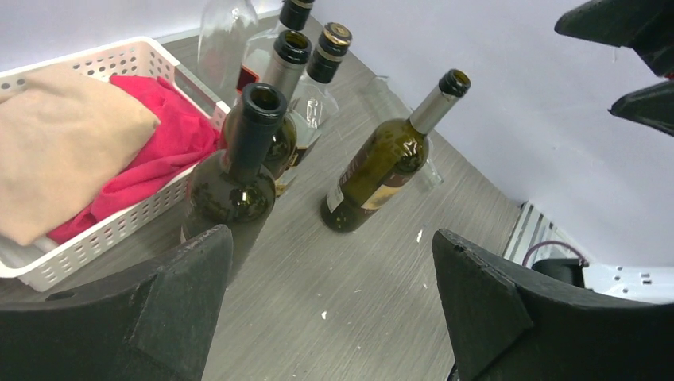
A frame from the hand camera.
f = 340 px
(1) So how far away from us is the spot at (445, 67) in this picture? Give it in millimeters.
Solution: 734 millimeters from the camera.
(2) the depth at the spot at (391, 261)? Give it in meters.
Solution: I'd say 0.551 meters.
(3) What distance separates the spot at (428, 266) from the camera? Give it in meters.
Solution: I'd estimate 0.578 meters.
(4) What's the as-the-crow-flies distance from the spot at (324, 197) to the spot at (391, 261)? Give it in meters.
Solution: The distance is about 0.150 meters.
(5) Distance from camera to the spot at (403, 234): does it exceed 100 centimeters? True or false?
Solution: false
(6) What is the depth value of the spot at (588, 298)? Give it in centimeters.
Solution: I'd estimate 7.1 centimeters.
